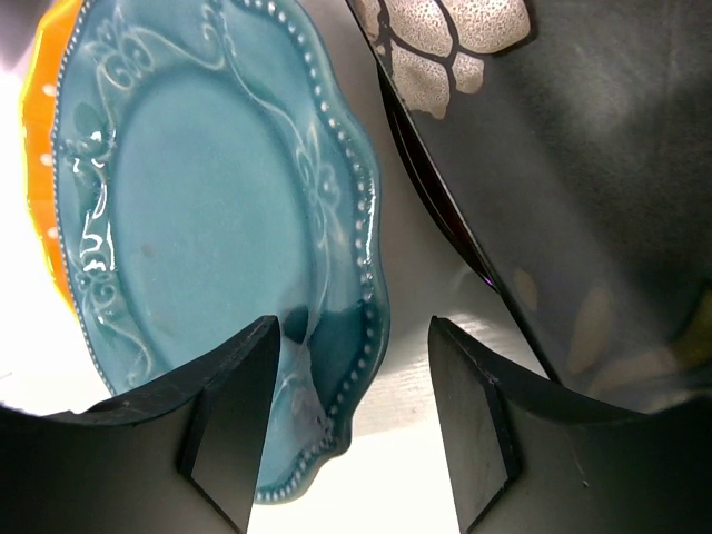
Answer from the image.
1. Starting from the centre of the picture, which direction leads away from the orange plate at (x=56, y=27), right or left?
right
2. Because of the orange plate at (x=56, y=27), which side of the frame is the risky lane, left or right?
left
